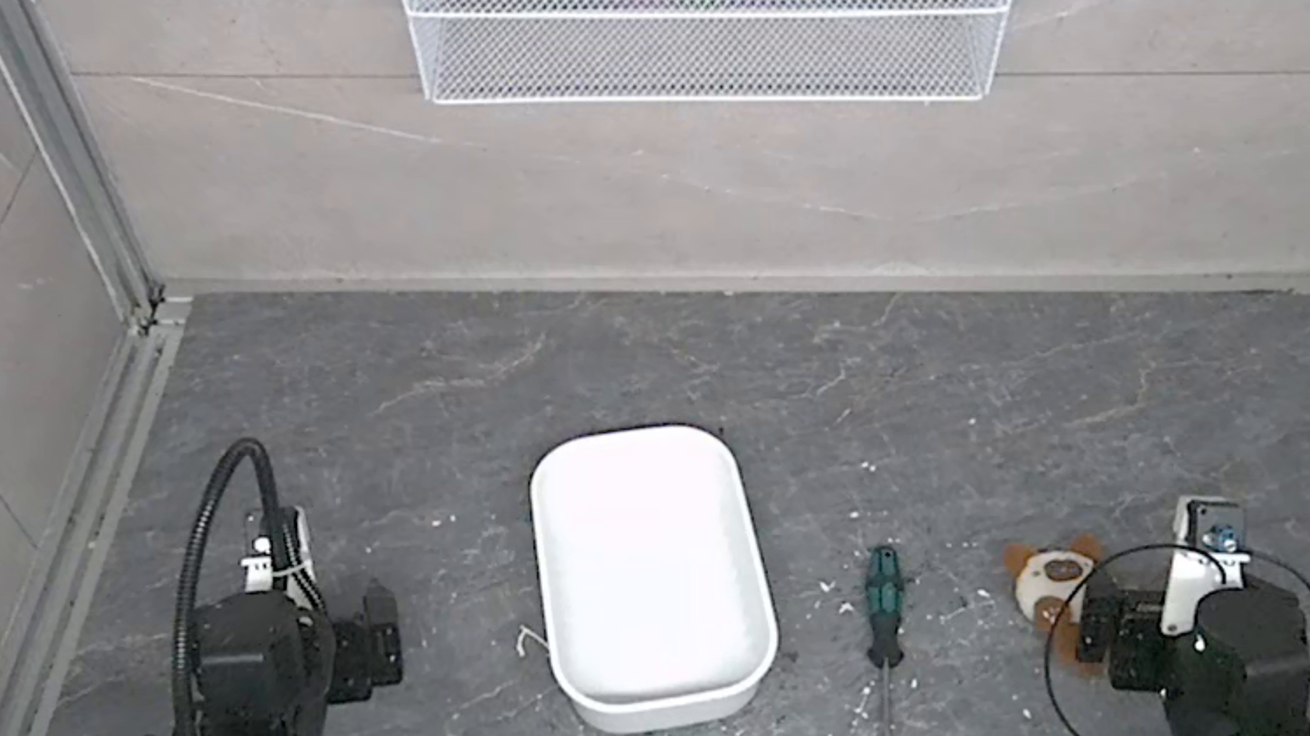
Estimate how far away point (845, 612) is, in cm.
100.7
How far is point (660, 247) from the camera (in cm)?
123.5
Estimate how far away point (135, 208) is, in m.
1.189
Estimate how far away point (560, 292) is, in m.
1.232
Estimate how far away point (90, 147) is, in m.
1.119
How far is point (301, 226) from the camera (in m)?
1.204
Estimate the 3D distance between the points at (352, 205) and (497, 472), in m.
0.303
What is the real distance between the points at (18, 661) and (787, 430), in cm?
66.3
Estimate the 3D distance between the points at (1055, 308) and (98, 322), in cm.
90.7
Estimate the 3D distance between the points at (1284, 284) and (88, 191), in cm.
113.7
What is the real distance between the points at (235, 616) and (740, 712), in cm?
37.3
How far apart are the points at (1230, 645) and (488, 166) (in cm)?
75.4
